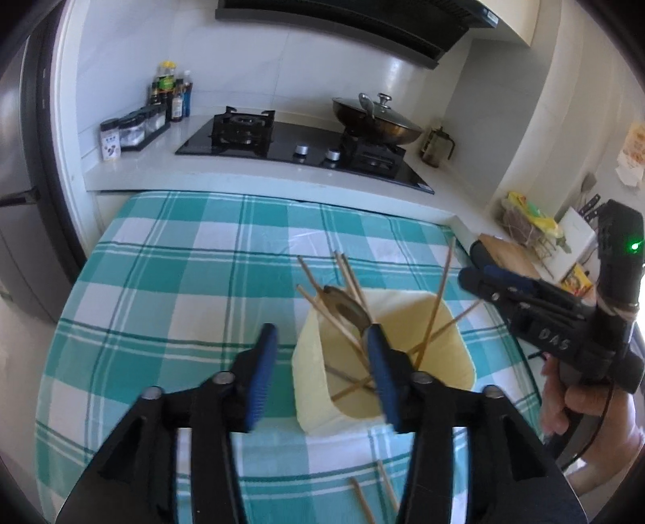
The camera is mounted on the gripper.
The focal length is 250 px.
The distance from the camera to the spot at (116, 260) is 32.4 cm.
From the lens, the teal-and-white tablecloth near (161, 282) is about 32.7 cm away.
From the lens, the metal spoon near (347, 308) is about 21.6 cm away.
The estimated depth of the utensil holder near (311, 387) from the camera is 20.7 cm.
Seen from the camera, the spot at (399, 129) lies at a depth of 63.0 cm.
Measured from the camera, the spot at (121, 365) is 22.2 cm away.
